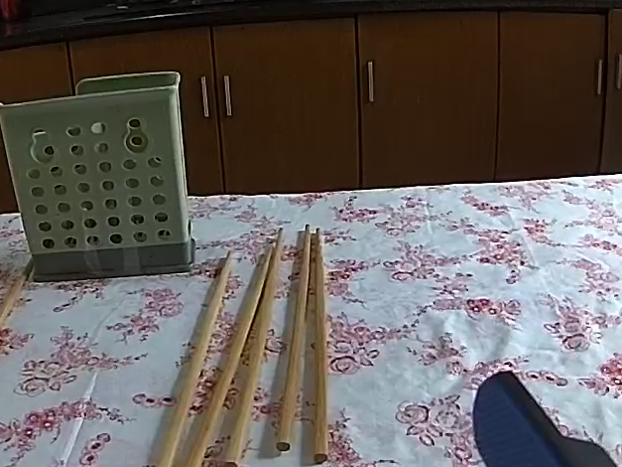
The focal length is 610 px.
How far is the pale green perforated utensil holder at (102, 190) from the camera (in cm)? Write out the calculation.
Real span: about 12.7 cm
Edge pixels: (13, 186), (186, 171)
Apparent span = sqrt((186 - 13)^2 + (186 - 171)^2) = 174 px
Distance = focal length * real span / apparent span = 610 * 12.7 / 174 = 44.5 cm
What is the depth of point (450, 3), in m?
1.449
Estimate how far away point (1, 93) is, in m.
1.522
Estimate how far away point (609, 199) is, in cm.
51.9
